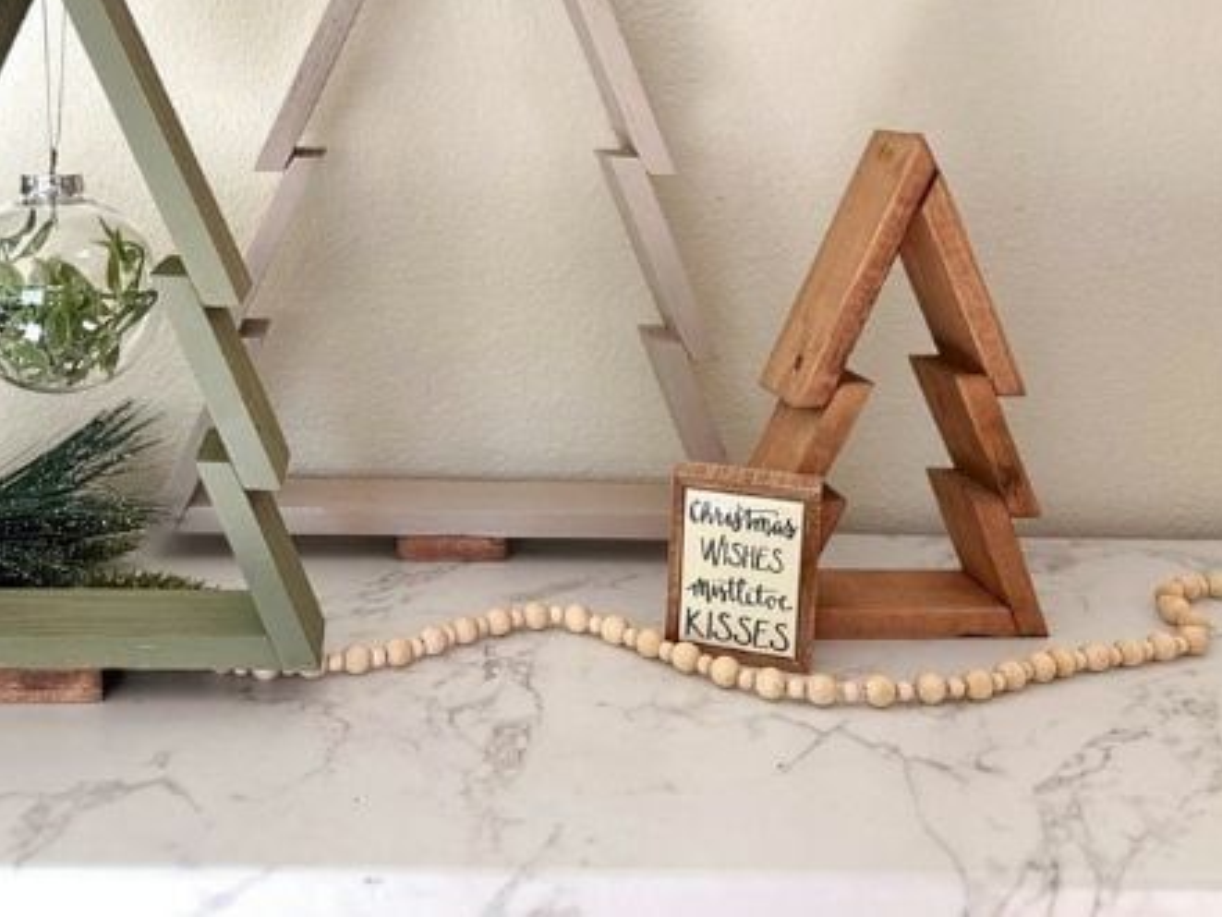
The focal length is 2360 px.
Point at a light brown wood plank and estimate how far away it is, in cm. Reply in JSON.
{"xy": [849, 270], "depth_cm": 93.3}
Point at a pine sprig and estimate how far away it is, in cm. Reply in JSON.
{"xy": [29, 519], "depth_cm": 94.5}
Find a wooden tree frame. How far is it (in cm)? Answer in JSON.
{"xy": [619, 175], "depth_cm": 102.4}
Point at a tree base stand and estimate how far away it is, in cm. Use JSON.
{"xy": [31, 685], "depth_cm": 88.8}
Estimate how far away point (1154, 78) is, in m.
1.081
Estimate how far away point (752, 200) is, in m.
1.086
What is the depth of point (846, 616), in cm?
94.6
